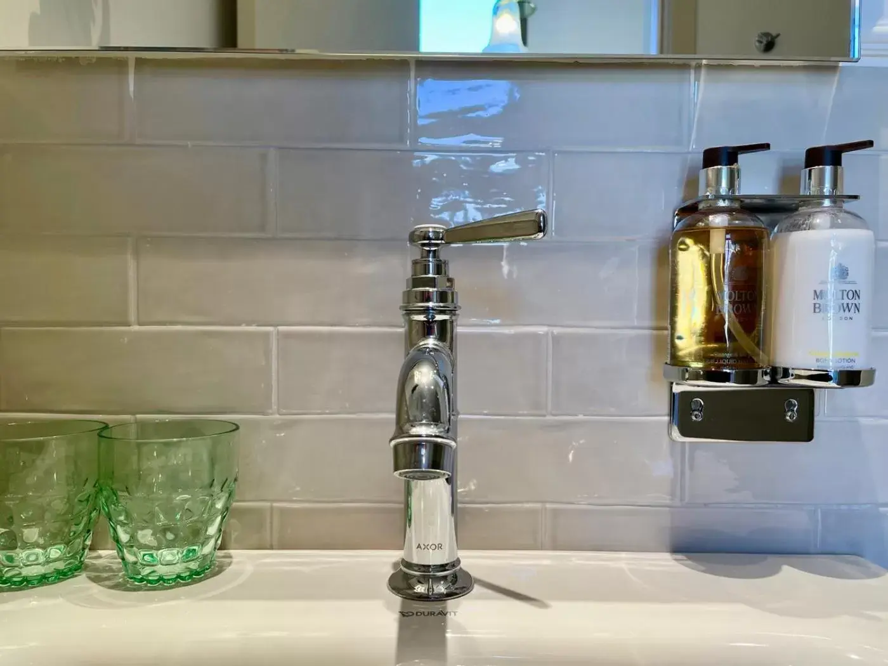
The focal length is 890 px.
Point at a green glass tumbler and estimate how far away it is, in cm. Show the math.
Pixel: (168, 494)
Edge pixels: (155, 584), (175, 421)
Size in the image = sqrt((175 - 155)^2 + (584 - 421)^2) = 164 px
Physical size: about 11.3 cm
Distance = focal length * physical size / size in the image = 890 * 11.3 / 164 = 61.3 cm
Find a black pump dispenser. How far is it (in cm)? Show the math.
Pixel: (827, 168)
Edge pixels: (802, 193), (868, 139)
Size in the image = sqrt((868 - 802)^2 + (193 - 139)^2) = 85 px
Physical size: about 5.9 cm
Distance = focal length * physical size / size in the image = 890 * 5.9 / 85 = 61.8 cm
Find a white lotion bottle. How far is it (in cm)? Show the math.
Pixel: (822, 274)
Edge pixels: (819, 368), (828, 146)
Size in the image = sqrt((828 - 819)^2 + (368 - 146)^2) = 222 px
Physical size: about 15.1 cm
Distance = focal length * physical size / size in the image = 890 * 15.1 / 222 = 60.5 cm
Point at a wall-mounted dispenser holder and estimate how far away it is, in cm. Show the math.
Pixel: (756, 387)
Edge pixels: (743, 441), (772, 195)
Size in the image = sqrt((772 - 743)^2 + (441 - 195)^2) = 248 px
Physical size: about 17.9 cm
Distance = focal length * physical size / size in the image = 890 * 17.9 / 248 = 64.2 cm
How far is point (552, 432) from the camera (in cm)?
66.8
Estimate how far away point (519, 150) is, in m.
0.661
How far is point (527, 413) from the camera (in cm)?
66.7
